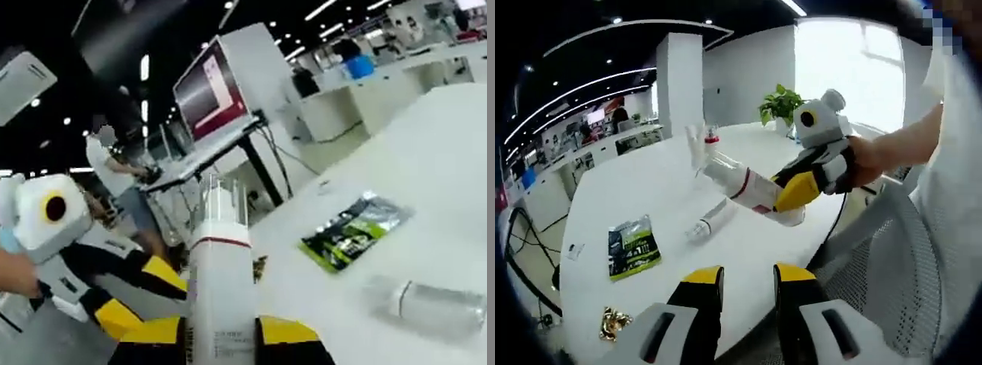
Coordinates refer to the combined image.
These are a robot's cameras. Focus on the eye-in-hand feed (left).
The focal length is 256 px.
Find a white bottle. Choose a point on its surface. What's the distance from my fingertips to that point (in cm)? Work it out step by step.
Where the fingertips would meet: at (242, 311), depth ≈ 12.8 cm
White bottle: at (219, 284), depth ≈ 11.0 cm
Forward = object depth − fingertip depth = 11.0 − 12.8 = -1.8 cm
Right of the fingertips ≈ -1.2 cm
Down from the fingertips ≈ -2.1 cm
Distance = √(forward² + right² + down²) = √((-1.8)² + (-1.2)² + (-2.1)²) = 3.0 cm
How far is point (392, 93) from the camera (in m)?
2.03
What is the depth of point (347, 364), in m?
0.17
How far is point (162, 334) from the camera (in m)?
0.09
